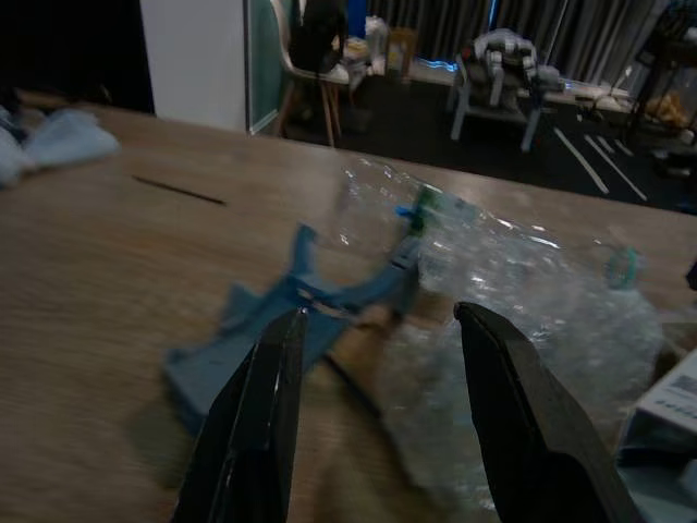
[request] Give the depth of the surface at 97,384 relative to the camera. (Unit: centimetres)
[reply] 21.2
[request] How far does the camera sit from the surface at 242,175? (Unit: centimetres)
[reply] 40.9
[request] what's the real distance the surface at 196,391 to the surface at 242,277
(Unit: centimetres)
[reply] 11.1
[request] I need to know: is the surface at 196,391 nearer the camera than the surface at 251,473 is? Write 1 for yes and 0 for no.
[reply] 0
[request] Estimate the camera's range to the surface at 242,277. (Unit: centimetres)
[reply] 29.3
